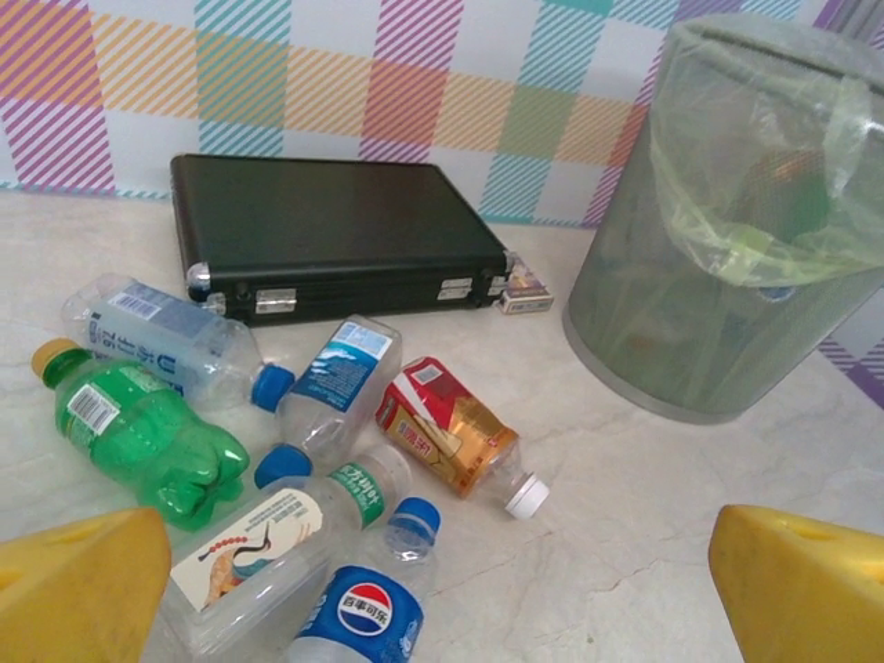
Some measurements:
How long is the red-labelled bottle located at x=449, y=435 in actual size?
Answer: 12.9 cm
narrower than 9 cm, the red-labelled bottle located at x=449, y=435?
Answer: yes
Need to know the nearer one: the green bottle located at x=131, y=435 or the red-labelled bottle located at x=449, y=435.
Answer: the green bottle
